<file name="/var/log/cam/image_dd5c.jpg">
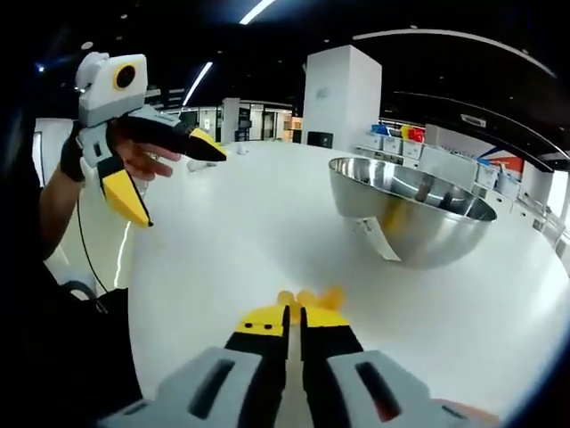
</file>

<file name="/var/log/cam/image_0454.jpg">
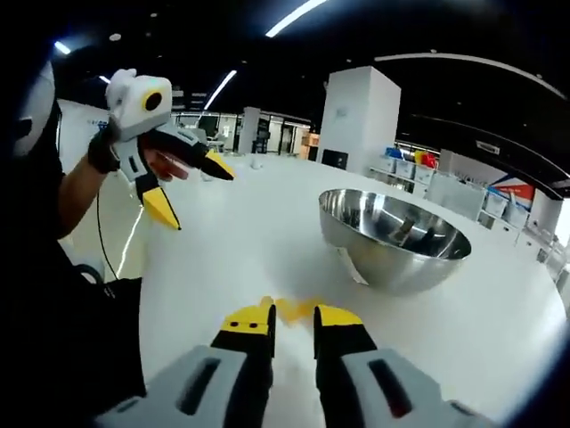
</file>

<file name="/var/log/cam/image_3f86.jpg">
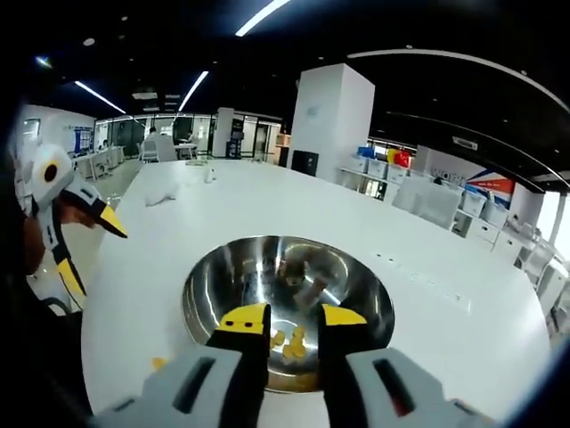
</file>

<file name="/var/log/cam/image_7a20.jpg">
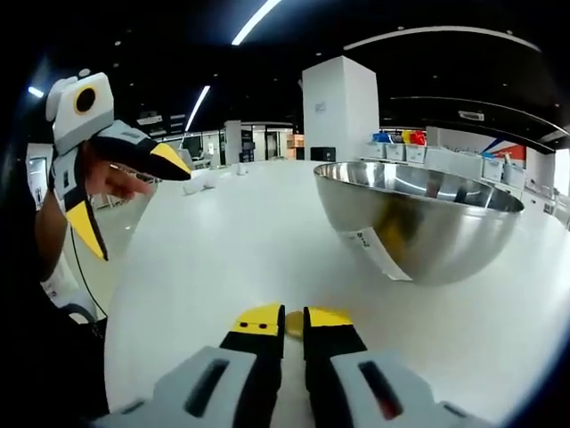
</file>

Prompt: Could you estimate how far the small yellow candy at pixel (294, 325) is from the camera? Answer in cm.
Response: 10.9 centimeters.

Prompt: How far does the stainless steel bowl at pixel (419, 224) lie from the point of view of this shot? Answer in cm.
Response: 7.0 centimeters.

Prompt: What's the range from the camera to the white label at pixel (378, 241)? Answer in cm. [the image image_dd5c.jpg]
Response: 13.8 centimeters.

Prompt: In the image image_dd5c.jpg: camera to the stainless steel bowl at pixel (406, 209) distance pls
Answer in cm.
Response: 10.5 centimeters.

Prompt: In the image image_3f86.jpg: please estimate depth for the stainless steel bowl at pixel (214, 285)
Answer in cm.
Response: 17.3 centimeters.

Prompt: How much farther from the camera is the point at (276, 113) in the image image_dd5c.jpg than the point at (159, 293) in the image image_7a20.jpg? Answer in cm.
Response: 518.8 centimeters.

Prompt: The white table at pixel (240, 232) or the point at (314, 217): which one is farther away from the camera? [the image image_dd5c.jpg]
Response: The point at (314, 217).

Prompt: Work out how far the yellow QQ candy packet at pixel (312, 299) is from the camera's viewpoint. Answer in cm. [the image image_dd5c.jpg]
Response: 14.1 centimeters.

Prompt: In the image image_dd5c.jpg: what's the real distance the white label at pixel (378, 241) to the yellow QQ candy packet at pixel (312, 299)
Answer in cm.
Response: 7.0 centimeters.

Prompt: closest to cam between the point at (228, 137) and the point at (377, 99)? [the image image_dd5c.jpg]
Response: The point at (377, 99).

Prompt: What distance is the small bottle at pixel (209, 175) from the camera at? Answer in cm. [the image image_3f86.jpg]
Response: 86.4 centimeters.

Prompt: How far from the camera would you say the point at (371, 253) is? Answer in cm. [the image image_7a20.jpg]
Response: 10.4 centimeters.

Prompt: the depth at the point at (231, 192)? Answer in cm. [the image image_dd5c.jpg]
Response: 35.6 centimeters.

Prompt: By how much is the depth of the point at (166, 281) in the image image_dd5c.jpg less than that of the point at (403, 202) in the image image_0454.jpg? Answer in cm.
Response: 13.2 centimeters.

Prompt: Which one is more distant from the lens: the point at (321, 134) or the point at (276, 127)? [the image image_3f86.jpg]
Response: The point at (276, 127).

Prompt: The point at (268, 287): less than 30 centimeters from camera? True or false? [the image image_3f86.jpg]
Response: True.

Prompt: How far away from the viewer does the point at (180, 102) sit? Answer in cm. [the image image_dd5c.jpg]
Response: 474.1 centimeters.

